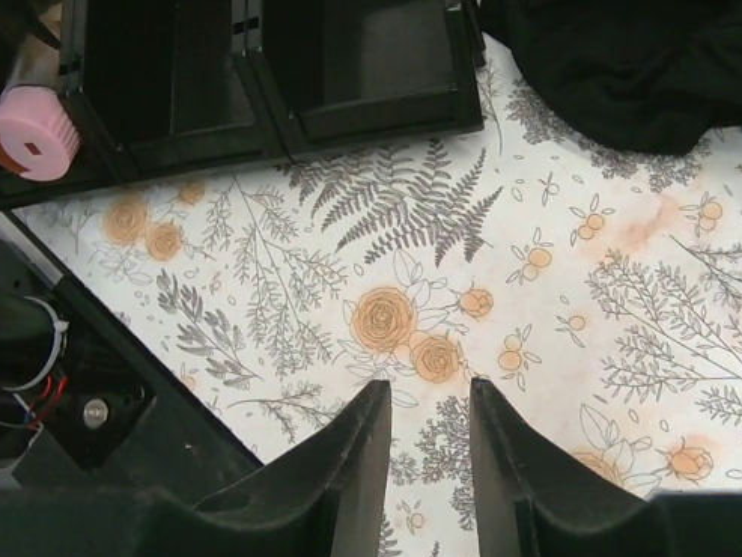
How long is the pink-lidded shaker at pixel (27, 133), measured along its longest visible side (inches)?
2.6 in
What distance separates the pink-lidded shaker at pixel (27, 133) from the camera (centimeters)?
34.0 cm
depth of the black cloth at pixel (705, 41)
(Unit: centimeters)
27.5 cm
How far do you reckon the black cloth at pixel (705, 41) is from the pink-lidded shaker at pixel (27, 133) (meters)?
0.370 m
